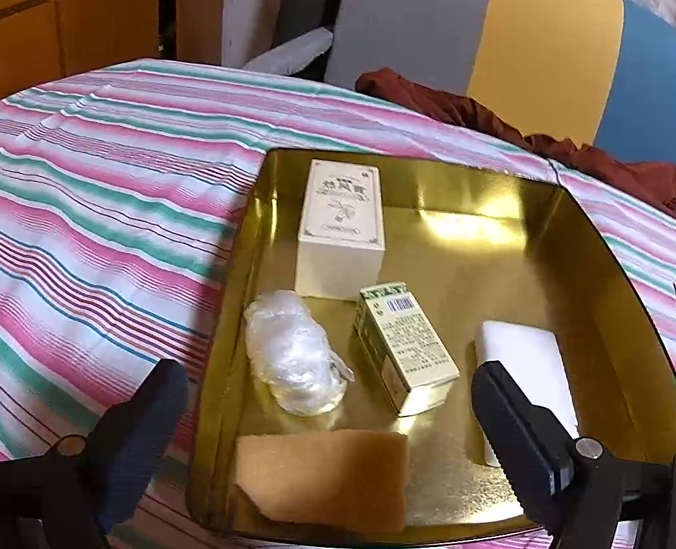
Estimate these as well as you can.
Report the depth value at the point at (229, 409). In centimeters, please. Around 19.6 centimeters.
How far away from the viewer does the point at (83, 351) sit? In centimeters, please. It's 20.6 centimeters away.
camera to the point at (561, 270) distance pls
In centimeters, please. The camera is 31.7 centimeters from the point at (561, 270).
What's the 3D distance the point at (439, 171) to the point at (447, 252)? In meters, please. Roughly 0.071 meters in a straight line.
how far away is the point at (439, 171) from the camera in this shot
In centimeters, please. Roughly 32.5 centimeters from the viewpoint.
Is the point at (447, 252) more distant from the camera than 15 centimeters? Yes.
